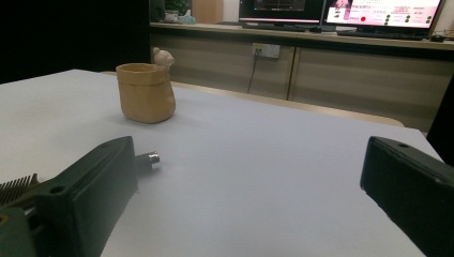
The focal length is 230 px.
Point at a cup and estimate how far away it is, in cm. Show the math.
Pixel: (146, 92)
Endpoints: (119, 87), (171, 84)
Apparent size = sqrt((171 - 119)^2 + (87 - 84)^2) = 52 px
True size: about 7.5 cm
Depth = focal length * true size / apparent size = 230 * 7.5 / 52 = 33.2 cm
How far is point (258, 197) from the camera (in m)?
0.218
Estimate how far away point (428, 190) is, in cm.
6.3
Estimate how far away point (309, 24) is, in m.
1.639
